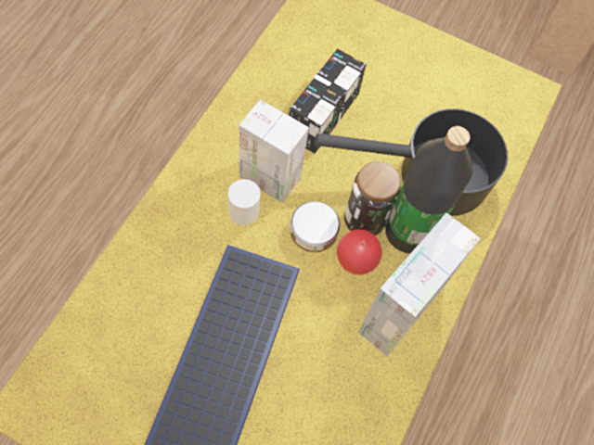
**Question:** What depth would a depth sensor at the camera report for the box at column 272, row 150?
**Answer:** 111.6 cm.

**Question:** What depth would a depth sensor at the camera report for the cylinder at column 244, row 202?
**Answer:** 116.5 cm.

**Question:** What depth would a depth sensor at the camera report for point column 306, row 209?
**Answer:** 120.6 cm.

